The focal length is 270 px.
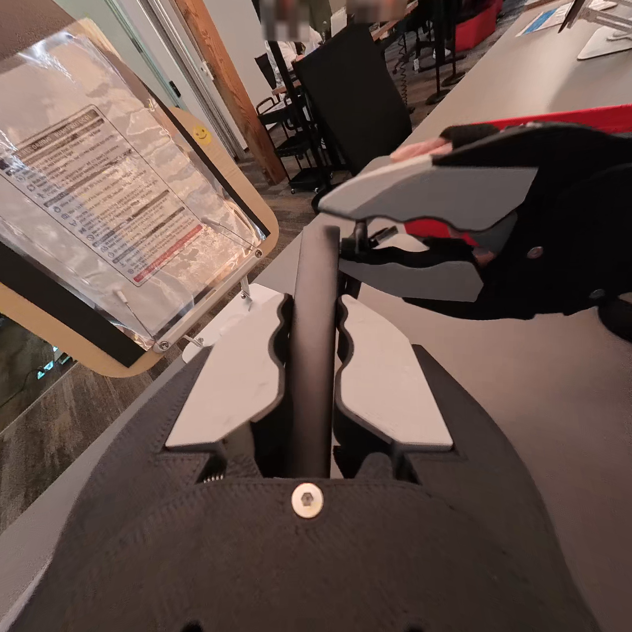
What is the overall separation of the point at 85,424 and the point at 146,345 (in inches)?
77.81

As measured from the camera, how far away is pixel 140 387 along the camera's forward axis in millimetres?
1735

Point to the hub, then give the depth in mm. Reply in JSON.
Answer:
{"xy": [312, 359], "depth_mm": 112}

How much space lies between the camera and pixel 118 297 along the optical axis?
0.344 m

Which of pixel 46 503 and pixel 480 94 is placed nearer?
pixel 46 503

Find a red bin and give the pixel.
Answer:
(581, 118)

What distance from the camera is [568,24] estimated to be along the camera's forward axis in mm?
679

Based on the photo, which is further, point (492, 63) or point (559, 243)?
point (492, 63)

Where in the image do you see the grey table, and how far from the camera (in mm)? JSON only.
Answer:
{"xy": [513, 393], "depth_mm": 294}

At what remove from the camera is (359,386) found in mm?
78

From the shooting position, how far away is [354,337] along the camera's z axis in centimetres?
9.7

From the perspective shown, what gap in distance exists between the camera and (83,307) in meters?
0.328

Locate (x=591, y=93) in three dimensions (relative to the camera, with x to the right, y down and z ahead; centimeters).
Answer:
(65.5, -53.0, 63.1)

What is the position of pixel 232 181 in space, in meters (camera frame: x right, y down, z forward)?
(-0.129, -0.207, 0.409)

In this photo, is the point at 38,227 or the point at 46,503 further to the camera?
the point at 46,503

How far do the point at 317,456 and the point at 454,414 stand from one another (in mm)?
53

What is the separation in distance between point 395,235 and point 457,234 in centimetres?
3.9

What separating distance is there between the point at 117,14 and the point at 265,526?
4610mm

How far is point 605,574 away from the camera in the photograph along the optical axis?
0.199m

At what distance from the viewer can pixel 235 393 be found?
7.6cm

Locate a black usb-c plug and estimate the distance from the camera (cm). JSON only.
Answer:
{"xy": [359, 239], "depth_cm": 14.9}

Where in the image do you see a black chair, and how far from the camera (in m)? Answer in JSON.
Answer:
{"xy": [352, 102], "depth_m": 0.901}
